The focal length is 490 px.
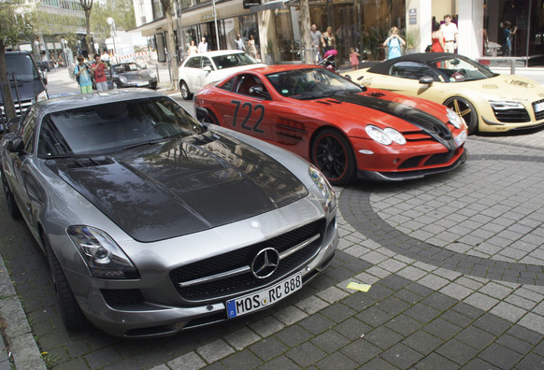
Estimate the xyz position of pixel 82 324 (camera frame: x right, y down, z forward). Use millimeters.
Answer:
(-1346, 994, 3476)

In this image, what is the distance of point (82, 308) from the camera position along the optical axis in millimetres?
3199

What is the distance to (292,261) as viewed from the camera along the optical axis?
11.3 feet

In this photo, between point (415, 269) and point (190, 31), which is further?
point (190, 31)

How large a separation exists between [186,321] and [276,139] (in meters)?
4.37

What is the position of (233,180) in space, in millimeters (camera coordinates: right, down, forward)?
(-293, -32, 3693)

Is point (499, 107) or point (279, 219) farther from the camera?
point (499, 107)

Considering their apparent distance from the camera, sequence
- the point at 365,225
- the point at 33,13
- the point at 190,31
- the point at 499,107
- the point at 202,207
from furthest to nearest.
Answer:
the point at 33,13
the point at 190,31
the point at 499,107
the point at 365,225
the point at 202,207

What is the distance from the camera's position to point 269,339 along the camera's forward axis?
327 cm

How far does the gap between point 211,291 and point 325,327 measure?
2.79 feet

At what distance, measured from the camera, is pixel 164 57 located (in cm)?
4591

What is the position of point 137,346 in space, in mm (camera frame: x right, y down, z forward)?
(-914, 1100, 3329)

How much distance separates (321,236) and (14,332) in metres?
2.34

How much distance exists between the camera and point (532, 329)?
10.5 feet

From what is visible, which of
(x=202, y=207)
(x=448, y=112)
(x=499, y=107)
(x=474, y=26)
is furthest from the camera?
(x=474, y=26)

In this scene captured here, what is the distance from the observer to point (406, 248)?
4503 millimetres

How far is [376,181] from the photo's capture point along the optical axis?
20.5ft

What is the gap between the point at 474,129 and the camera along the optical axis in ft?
27.6

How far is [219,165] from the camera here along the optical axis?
13.1 feet

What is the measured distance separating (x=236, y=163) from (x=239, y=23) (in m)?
27.6

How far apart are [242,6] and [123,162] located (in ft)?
84.0

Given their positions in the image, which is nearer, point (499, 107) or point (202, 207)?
point (202, 207)

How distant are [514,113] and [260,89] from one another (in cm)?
429
